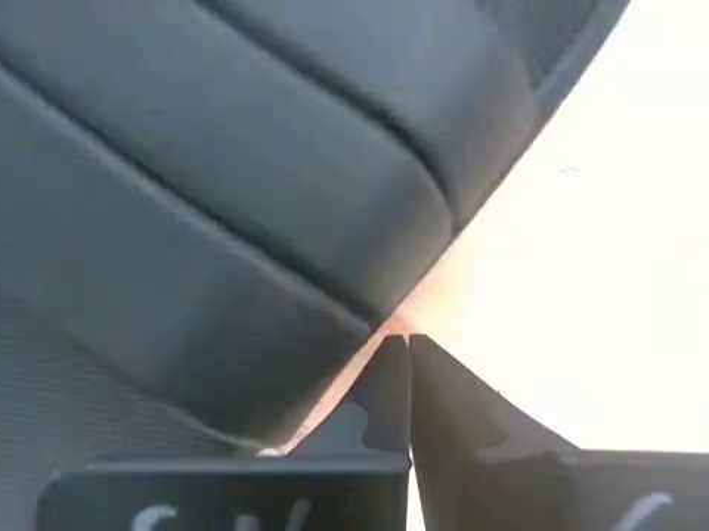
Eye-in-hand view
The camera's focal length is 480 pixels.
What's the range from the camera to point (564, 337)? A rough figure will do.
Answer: 13cm
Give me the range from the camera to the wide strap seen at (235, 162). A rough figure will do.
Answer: 13cm
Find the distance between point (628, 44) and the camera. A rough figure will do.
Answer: 12cm
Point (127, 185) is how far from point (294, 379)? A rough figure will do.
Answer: 7cm
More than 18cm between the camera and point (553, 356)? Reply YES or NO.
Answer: NO
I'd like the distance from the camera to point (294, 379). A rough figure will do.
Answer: 14cm
